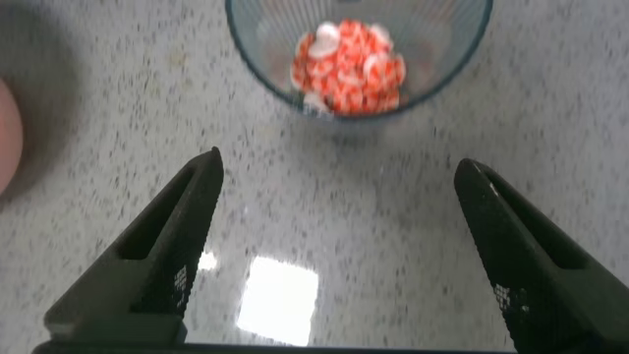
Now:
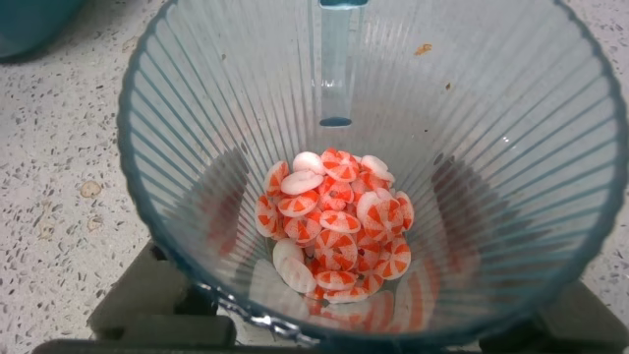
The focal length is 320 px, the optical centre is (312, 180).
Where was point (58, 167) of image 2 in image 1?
[147, 41]
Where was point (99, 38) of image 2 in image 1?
out of view
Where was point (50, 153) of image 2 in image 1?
[138, 30]
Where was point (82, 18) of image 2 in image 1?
out of view
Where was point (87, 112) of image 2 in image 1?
out of view
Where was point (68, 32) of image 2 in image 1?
out of view
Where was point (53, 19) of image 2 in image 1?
out of view
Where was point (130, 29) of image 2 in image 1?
out of view
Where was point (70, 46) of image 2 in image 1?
out of view
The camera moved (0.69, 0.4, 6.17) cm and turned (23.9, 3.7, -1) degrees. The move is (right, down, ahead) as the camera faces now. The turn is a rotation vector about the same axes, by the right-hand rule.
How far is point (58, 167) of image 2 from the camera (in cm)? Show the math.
Same point in image 1: (147, 41)
Lens distortion: small
With the camera's turn undone = (147, 41) rotated by (-23.9, -3.7, 1) degrees = (137, 177)
Disparity in x = 137 − 58 = 79 px
Pixels from centre = 137 − 312 = -175 px
Depth = (focal length × move right − pixels from centre × move ahead) / disparity = (320 × 0.69 − (-175) × 6.17) / 79 = (220.8 − (-1079.75)) / 79 = 1300.55 / 79 = 16.5 cm
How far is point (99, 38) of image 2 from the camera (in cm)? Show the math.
Same point in image 1: out of view, so can't triangulate
Depth ≈ 19.7 cm
